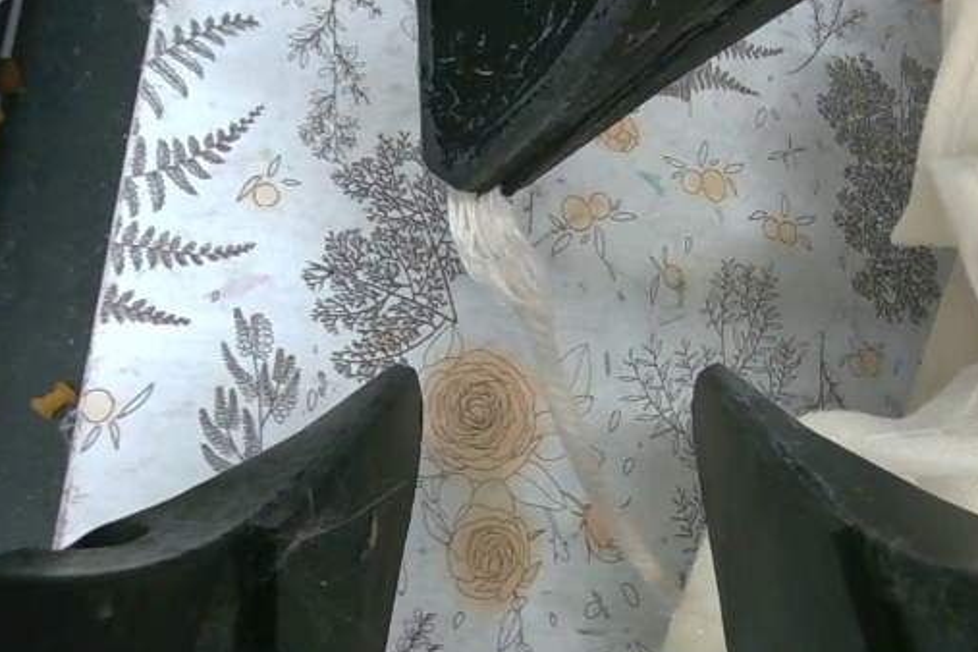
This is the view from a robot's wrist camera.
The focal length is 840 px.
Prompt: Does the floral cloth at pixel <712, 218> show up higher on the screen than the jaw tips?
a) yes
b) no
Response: a

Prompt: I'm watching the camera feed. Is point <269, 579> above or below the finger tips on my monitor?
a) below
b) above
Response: a

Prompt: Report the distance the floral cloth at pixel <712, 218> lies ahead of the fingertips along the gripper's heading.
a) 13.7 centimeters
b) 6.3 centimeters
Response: a

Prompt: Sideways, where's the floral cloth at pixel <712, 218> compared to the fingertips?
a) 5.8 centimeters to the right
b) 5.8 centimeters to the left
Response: a

